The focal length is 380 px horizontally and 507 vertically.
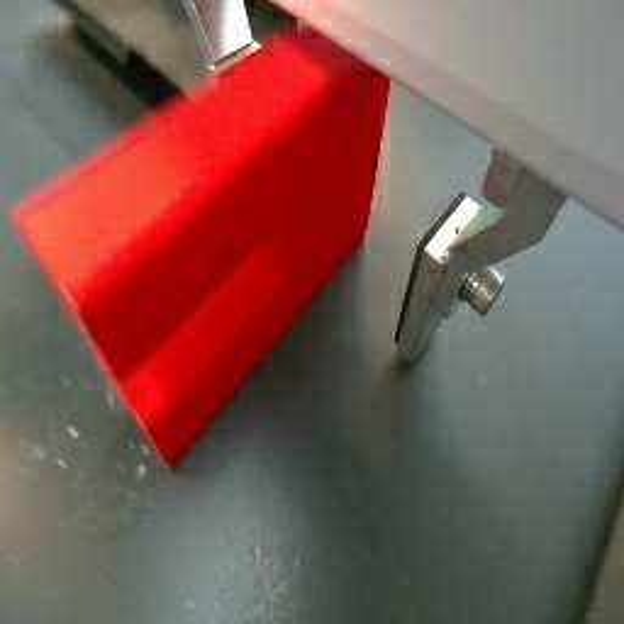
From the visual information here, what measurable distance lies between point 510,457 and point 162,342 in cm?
10.6

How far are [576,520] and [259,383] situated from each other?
100mm

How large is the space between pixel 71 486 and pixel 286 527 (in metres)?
0.06

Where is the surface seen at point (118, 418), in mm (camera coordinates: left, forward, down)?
(60, 122, 26)

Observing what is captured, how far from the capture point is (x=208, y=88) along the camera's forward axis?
9.3 cm

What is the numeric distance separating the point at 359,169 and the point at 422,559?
0.299 feet

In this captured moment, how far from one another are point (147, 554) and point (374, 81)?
119 mm

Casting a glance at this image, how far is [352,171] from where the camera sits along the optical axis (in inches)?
4.88

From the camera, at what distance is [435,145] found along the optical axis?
0.19 meters

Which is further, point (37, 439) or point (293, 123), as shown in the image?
point (37, 439)

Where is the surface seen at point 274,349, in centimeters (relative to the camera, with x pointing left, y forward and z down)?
(1.1, 13.4, 1.0)

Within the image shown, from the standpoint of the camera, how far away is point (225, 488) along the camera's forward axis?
112 millimetres

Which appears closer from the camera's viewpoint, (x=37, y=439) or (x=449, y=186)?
(x=37, y=439)

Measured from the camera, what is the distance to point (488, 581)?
0.337 ft

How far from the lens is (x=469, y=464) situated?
0.12 m

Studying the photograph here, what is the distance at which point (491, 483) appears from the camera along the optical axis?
114 millimetres

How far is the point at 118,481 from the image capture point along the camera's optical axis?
0.370ft

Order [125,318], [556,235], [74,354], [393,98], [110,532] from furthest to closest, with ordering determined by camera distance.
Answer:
1. [393,98]
2. [556,235]
3. [74,354]
4. [110,532]
5. [125,318]

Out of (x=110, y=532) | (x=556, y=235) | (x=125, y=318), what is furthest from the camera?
(x=556, y=235)

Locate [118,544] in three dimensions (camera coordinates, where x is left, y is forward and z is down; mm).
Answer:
(52, 105, 49)

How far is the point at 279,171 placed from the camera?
0.09 metres

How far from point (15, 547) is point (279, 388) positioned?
8.1cm

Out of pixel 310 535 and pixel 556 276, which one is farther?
pixel 556 276
